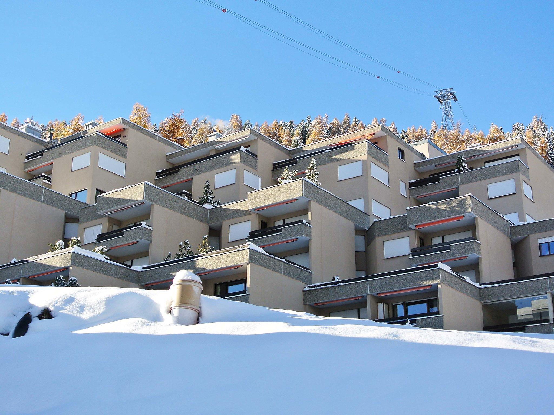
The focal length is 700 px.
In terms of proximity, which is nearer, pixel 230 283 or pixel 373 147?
pixel 230 283

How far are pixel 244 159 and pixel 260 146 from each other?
10.2 ft

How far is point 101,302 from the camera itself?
71.5ft

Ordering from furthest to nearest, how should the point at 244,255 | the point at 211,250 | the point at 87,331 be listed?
the point at 211,250 > the point at 244,255 > the point at 87,331

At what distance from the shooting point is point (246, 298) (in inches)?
1452

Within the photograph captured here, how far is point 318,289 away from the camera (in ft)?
132

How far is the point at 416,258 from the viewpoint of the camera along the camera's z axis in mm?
43156

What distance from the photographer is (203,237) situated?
46.4 metres

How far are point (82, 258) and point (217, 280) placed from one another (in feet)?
24.9

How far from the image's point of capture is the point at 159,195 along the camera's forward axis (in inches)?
1773

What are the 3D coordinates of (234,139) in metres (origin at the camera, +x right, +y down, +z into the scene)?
(-3.37, -5.40, 56.03)

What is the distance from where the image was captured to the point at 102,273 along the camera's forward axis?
129 ft

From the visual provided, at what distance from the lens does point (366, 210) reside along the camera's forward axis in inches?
1906

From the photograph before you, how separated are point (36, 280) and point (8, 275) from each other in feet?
5.67

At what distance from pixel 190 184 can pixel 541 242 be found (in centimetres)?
2611

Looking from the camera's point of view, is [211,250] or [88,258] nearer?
[88,258]

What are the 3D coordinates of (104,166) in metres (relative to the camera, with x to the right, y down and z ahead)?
(-12.87, -3.07, 52.44)

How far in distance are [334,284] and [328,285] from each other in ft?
1.17

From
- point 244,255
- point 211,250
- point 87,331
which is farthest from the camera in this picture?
point 211,250

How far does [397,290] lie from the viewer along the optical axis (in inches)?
1491

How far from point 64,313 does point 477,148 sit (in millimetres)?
43133

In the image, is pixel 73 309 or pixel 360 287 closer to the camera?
pixel 73 309

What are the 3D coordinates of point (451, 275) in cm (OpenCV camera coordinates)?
(937, 367, 3769)
